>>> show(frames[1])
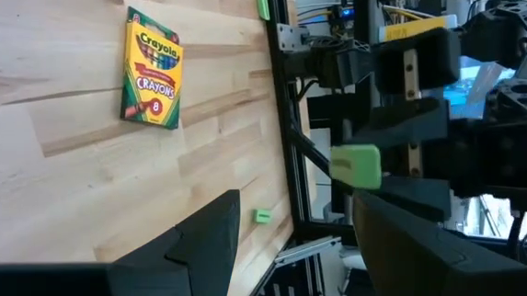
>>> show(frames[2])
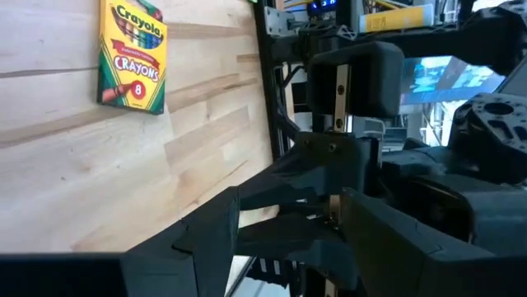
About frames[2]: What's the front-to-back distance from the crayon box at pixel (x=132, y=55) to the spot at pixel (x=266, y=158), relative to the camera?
32.4 centimetres
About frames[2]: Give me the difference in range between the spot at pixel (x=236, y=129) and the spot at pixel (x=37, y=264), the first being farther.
41.6 centimetres
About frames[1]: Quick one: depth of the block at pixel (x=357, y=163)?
15.6 centimetres
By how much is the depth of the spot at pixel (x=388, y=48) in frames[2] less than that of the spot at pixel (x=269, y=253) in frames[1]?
42.8 centimetres
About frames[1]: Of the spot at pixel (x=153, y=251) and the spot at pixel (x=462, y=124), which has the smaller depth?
the spot at pixel (x=153, y=251)
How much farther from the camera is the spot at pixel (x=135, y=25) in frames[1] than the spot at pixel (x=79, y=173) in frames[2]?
7.6 centimetres
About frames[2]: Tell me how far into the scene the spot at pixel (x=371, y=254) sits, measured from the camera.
8.1 centimetres
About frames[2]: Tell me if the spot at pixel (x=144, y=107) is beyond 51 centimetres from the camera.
no
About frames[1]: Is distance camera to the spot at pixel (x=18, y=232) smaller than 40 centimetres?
yes
